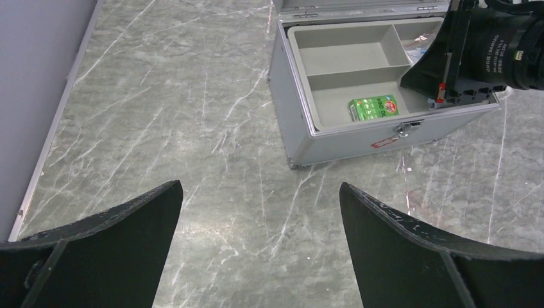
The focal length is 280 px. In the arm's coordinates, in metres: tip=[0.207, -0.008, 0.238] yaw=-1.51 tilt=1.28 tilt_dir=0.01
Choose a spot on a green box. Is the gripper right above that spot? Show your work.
Green box: pixel (376, 107)
Going straight down, the gripper lands at: (241, 234)
Error right in the image ≈ 0.158 m
Error up in the image ≈ 0.147 m
Image right, in the arm's axes = (cos(yaw), sin(yaw)) = (cos(-1.51), sin(-1.51)) = (0.061, -0.998)
Image up, in the arm's axes = (-sin(yaw), cos(yaw)) = (0.998, 0.061)
Move = error right × image right + error up × image up = 0.158 × (0.061, -0.998) + 0.147 × (0.998, 0.061) = (0.156, -0.149) m
New position = tip + move = (0.207, -0.008) + (0.156, -0.149) = (0.363, -0.157) m
Length of the move = √(0.156² + (-0.149)²) = 0.216 m
Lined up (within 0.02 m)? 0.216 ≥ 0.02, so no
